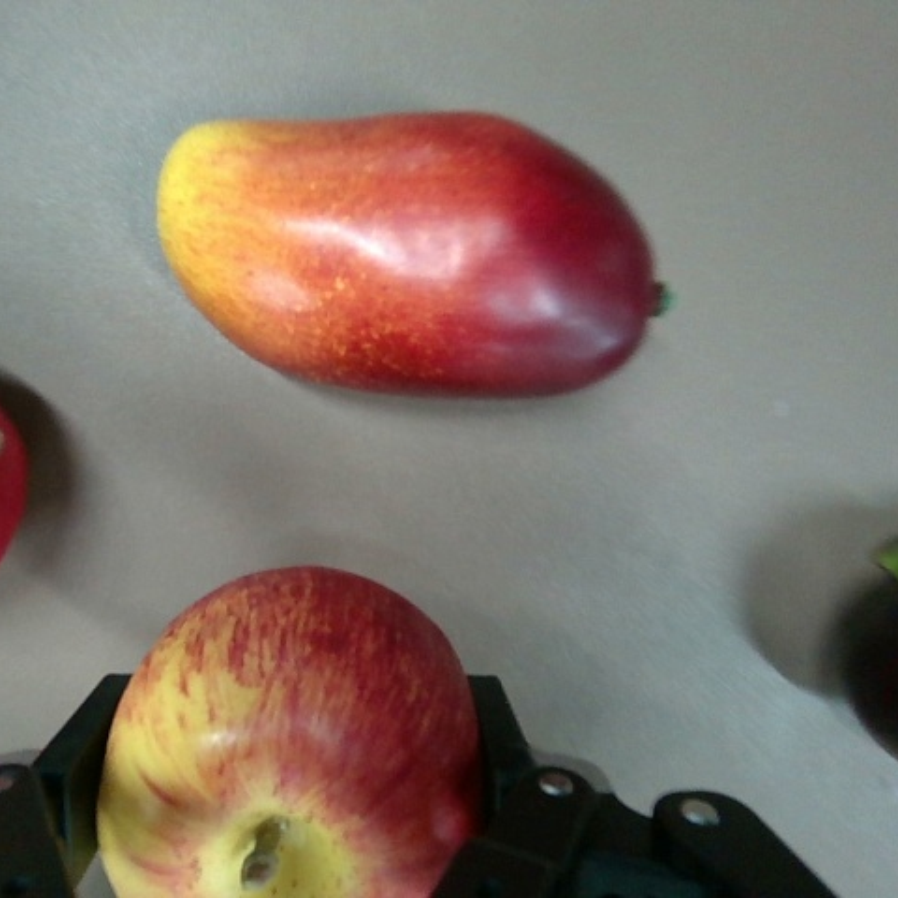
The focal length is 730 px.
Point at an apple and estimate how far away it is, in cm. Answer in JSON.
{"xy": [296, 756], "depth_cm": 10.9}
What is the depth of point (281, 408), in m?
0.213
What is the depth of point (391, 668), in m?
0.118
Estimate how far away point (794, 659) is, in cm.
21.9
